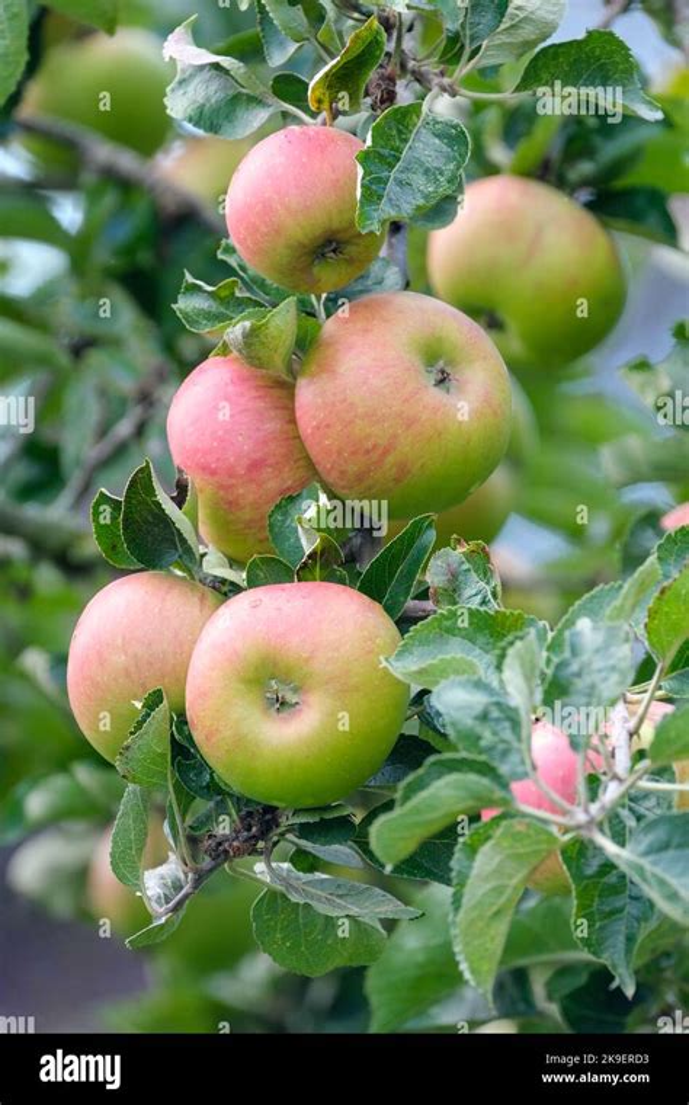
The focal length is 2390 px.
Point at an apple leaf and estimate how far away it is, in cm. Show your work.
Pixel: (493, 891)
Opposite edges: (467, 977), (518, 819)
Apparent size = √((518 − 467)² + (977 − 819)²) = 166 px
Physical size ≈ 5.4 cm
Depth = focal length × physical size / apparent size = 2390 × 5.4 / 166 = 77.7 cm
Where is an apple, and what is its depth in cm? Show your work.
Pixel: (403, 403)
Opposite edges: (359, 301), (446, 505)
Apparent size = √((446 − 359)² + (505 − 301)²) = 222 px
Physical size ≈ 8.5 cm
Depth = focal length × physical size / apparent size = 2390 × 8.5 / 222 = 91.5 cm
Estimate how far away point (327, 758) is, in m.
0.84
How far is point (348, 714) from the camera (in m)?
0.83
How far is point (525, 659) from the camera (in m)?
0.77
